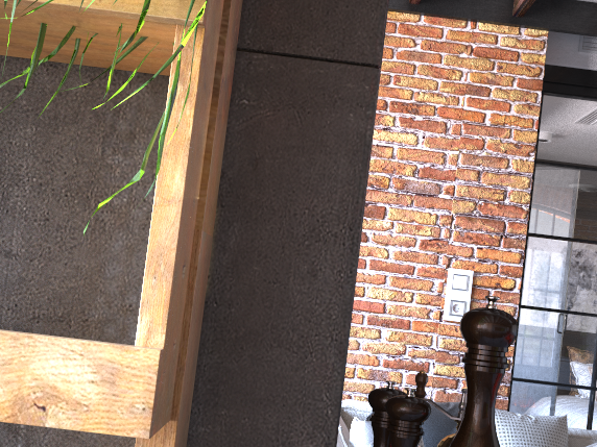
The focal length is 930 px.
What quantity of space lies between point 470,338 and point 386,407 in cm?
11

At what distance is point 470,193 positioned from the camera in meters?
4.56

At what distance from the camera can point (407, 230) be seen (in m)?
4.55

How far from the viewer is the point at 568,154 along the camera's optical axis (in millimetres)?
4778

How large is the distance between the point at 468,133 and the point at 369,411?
146 cm

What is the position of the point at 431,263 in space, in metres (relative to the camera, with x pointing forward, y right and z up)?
(4.53, 0.66, -0.20)

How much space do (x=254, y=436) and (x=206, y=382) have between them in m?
0.07

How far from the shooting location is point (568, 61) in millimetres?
4785

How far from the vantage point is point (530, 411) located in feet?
15.3

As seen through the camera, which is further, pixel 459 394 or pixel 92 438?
pixel 459 394

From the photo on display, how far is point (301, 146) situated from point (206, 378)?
25cm

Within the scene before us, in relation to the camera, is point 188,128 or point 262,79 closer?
point 188,128

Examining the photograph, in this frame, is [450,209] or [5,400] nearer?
[5,400]

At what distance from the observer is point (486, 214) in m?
4.55

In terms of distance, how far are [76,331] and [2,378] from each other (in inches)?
8.4

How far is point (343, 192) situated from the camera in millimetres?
936

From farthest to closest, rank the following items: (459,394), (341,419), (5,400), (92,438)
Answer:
1. (459,394)
2. (341,419)
3. (92,438)
4. (5,400)

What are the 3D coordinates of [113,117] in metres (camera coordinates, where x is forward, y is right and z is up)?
(0.94, -0.19, 0.11)

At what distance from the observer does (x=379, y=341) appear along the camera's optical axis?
4.51 m

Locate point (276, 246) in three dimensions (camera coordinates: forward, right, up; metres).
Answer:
(0.93, -0.02, -0.02)

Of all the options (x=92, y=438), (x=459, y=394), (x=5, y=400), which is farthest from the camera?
(x=459, y=394)

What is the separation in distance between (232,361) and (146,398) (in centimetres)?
22

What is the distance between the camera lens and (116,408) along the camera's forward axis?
0.71 meters
